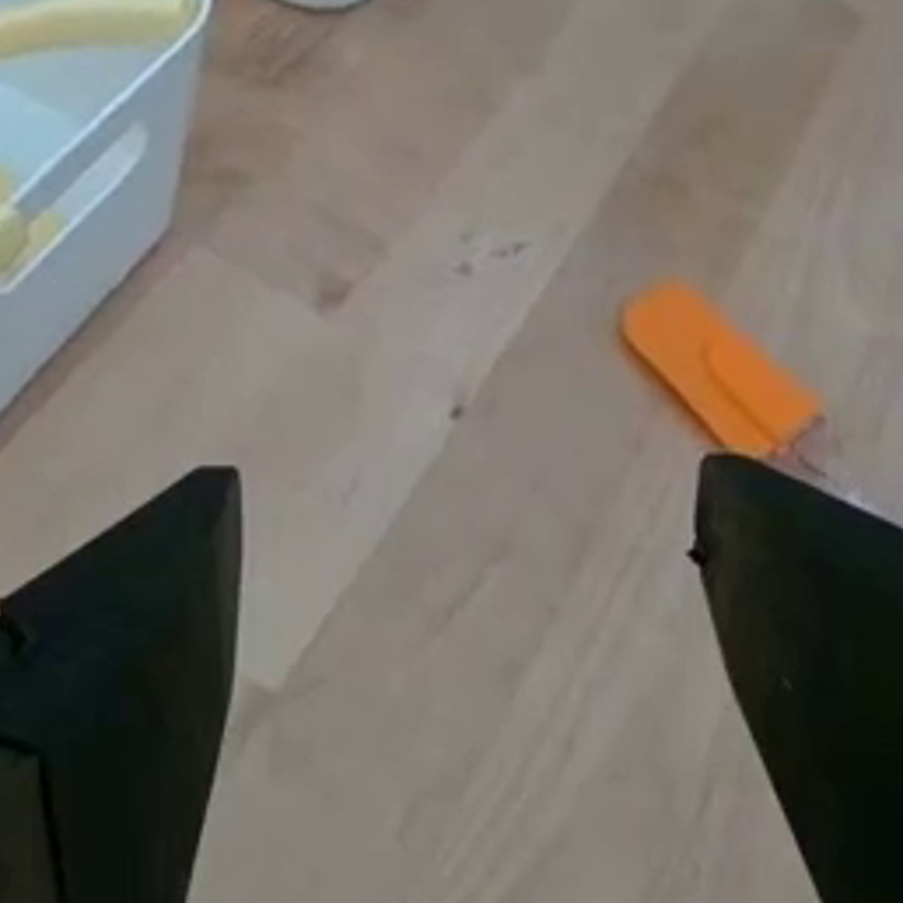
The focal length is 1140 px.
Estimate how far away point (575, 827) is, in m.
0.25
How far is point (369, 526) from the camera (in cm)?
28.9
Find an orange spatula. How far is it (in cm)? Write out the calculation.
Location: (754, 407)
Edges: (635, 302), (793, 440)
Apparent span = sqrt((793 - 635)^2 + (440 - 302)^2) = 210 px
Actual span: about 5.9 cm
Depth = focal length * actual span / apparent span = 1140 * 5.9 / 210 = 32.0 cm
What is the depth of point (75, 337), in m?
0.31
